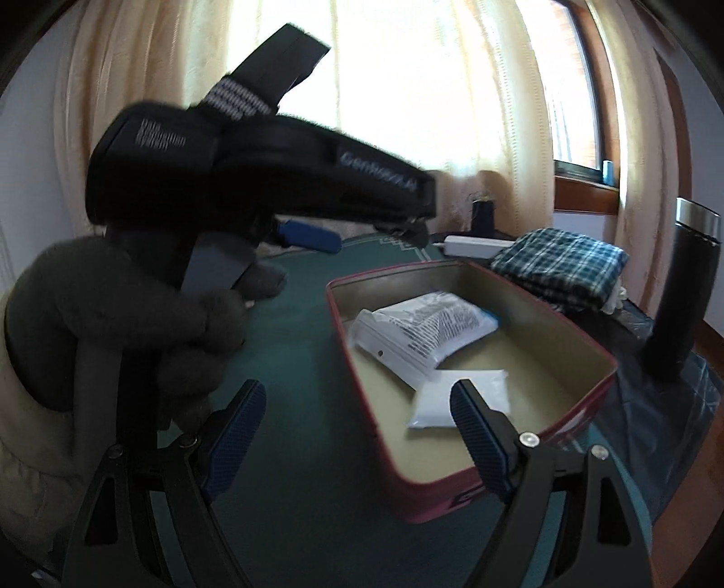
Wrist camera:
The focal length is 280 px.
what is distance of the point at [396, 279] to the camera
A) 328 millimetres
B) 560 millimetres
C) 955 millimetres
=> A)
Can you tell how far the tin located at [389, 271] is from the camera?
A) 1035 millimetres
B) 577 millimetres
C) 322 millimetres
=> C)
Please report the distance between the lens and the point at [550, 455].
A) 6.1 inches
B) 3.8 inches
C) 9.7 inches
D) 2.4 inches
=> D)
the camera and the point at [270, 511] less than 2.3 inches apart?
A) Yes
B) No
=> B)
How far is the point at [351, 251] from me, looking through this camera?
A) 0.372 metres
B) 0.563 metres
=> B)
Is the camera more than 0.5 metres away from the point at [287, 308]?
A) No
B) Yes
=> A)
